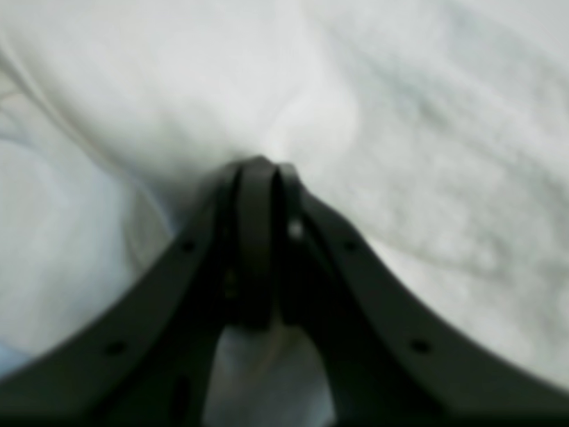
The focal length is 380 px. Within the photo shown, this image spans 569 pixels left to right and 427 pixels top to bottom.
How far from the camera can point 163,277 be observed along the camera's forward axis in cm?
7.2

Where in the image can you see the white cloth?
(451, 190)

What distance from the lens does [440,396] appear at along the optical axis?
48 mm

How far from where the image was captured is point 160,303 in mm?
65

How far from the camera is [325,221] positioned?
9.1cm

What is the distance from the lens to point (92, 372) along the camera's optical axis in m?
0.051

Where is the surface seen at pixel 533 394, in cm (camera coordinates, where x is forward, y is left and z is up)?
(5.0, -3.2, -2.3)

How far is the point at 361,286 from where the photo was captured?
7.0cm

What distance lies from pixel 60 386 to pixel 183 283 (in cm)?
2.6

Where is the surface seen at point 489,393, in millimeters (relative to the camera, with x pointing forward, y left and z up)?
(49, -26, -23)

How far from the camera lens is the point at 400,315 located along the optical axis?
0.208ft

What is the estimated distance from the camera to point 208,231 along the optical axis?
0.286 ft
